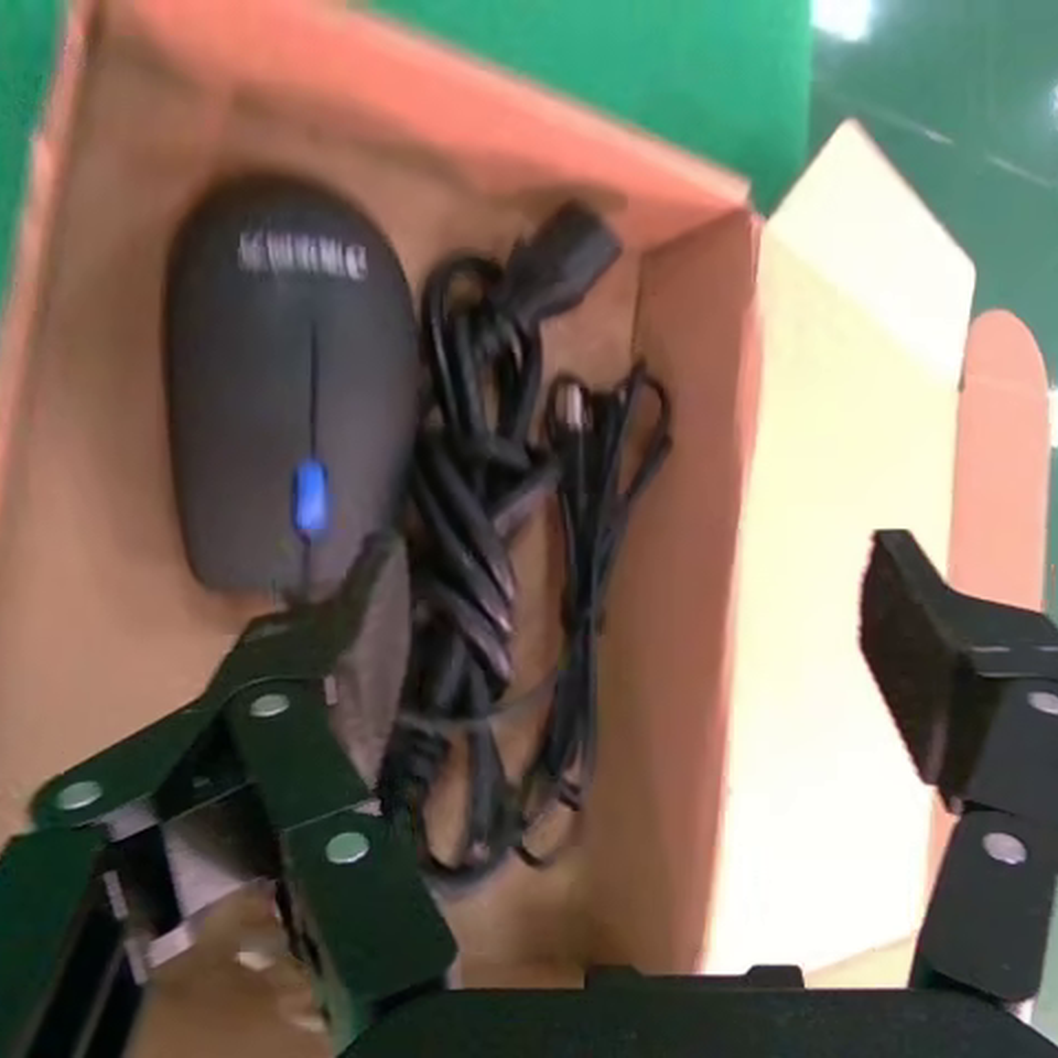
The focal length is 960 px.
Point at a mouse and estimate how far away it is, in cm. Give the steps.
Position in the image: (292, 331)
Endpoints: (166, 387), (422, 387)
Size in pixels = 422 - 166 = 256 px
Physical size ~ 6.1 cm
Distance = focal length * physical size / size in pixels = 960 * 6.1 / 256 = 22.9 cm
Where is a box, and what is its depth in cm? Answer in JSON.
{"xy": [708, 902], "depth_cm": 27.4}
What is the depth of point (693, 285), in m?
0.299
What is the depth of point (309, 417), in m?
0.228
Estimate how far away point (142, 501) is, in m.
0.232
